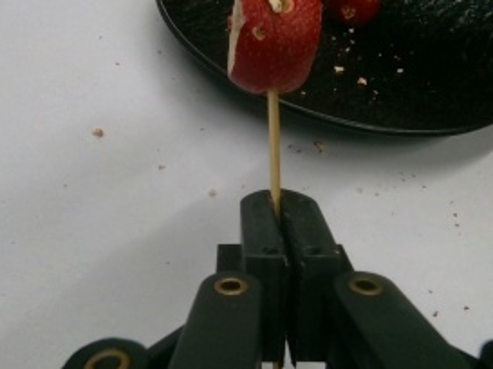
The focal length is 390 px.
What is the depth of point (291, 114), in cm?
18.8
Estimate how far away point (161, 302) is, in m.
0.127
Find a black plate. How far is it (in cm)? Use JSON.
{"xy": [441, 56], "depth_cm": 21.7}
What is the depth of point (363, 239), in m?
0.152
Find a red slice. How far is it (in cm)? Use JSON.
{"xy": [275, 9], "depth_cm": 8.1}
